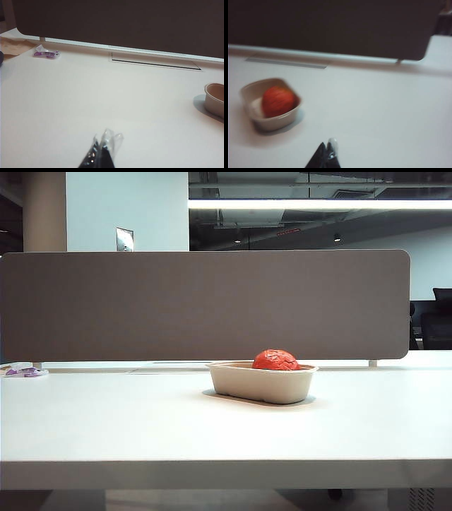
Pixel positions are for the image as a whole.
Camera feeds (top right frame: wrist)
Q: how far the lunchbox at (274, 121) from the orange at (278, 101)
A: 5.0cm
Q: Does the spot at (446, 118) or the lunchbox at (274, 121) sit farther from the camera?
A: the spot at (446, 118)
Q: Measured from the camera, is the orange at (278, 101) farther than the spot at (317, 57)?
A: no
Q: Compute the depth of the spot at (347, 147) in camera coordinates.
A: 32.5cm
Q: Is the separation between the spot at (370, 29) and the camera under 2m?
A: yes
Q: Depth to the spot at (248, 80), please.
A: 55.5cm
